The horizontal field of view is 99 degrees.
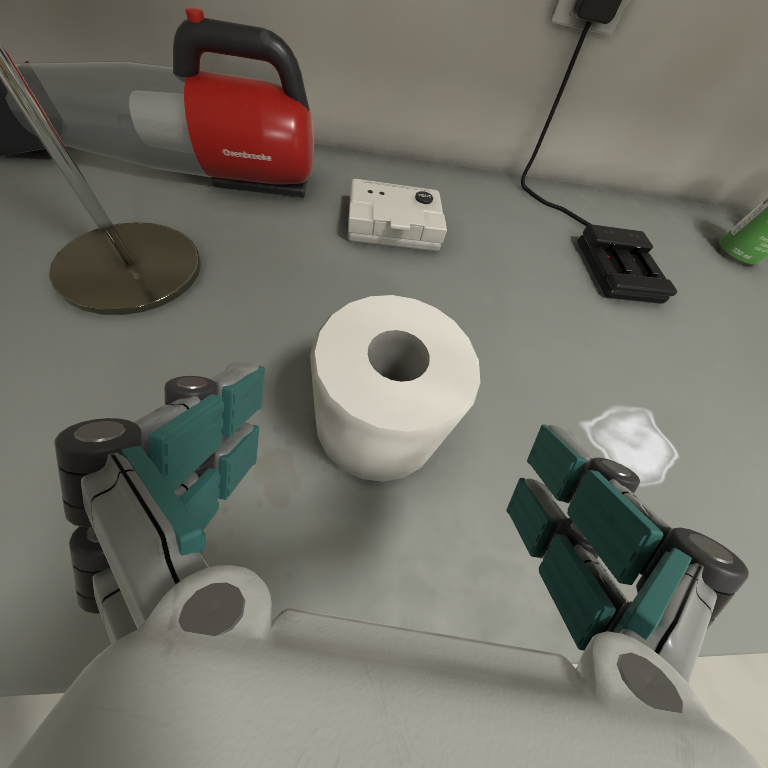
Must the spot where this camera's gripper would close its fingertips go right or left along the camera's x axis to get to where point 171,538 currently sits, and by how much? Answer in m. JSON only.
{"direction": "left", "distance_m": 0.040}

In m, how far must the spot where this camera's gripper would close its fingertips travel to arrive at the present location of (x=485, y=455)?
0.168

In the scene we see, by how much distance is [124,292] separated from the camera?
12.27 inches

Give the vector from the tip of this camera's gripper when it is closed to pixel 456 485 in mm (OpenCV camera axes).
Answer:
(55, 58, 123)

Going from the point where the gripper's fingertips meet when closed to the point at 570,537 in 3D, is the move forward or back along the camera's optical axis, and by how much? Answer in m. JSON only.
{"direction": "back", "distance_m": 0.029}

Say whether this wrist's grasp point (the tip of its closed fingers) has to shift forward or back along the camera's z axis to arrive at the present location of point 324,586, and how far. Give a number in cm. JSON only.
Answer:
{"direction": "forward", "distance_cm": 7.4}

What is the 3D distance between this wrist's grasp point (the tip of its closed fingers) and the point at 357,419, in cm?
3.8

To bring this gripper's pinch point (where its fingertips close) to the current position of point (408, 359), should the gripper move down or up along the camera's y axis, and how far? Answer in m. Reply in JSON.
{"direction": "up", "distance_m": 0.044}

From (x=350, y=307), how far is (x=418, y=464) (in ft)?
0.410

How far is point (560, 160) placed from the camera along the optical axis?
21.86 inches

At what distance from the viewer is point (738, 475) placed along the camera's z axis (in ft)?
1.031

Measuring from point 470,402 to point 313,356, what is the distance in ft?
0.324

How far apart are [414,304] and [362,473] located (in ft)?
0.427

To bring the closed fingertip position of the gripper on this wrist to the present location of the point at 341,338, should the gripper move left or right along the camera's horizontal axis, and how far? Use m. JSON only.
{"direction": "left", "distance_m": 0.031}

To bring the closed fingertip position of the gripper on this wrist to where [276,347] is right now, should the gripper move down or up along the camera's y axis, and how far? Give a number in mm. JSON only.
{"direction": "up", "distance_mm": 62}

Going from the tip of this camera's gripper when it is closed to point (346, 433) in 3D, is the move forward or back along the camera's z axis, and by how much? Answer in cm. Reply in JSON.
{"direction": "forward", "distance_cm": 4.8}

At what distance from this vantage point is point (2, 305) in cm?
29.5

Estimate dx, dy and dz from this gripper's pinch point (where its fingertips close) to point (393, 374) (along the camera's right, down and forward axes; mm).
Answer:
(3, -34, 114)

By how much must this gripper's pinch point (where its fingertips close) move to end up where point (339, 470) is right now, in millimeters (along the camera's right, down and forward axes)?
(-40, 43, 116)

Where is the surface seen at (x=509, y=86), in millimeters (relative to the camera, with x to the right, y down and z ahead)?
(182, -430, 470)
